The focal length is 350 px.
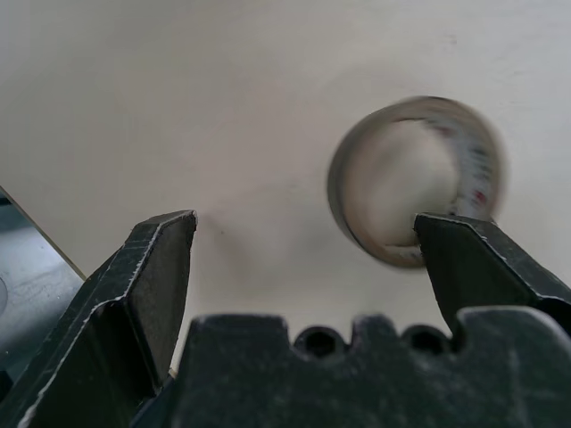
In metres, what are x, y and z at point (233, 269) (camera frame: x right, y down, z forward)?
(-0.016, 0.019, 0.112)

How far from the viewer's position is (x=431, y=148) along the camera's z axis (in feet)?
0.384

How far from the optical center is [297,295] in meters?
0.110

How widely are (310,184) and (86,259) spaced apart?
2.95 inches

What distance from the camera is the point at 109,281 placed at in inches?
2.40

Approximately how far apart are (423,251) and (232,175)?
6.4cm

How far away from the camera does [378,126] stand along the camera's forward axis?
11.8cm

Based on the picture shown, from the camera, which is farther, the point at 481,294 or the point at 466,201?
the point at 466,201

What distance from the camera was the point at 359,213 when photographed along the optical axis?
11.5cm

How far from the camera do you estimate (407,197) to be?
0.115 m

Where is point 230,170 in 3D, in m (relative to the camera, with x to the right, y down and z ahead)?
(-0.017, -0.013, 0.116)

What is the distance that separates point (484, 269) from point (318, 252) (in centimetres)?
5.1

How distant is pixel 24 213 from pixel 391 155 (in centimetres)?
11.9

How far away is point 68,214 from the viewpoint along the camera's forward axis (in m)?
0.110

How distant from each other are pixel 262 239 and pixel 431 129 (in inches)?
2.64

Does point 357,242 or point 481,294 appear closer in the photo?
point 481,294

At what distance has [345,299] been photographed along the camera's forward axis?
10.8 centimetres

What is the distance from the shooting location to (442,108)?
0.117 metres

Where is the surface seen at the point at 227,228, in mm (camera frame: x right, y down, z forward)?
(-18, 6, 113)

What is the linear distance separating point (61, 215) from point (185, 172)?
0.041 metres
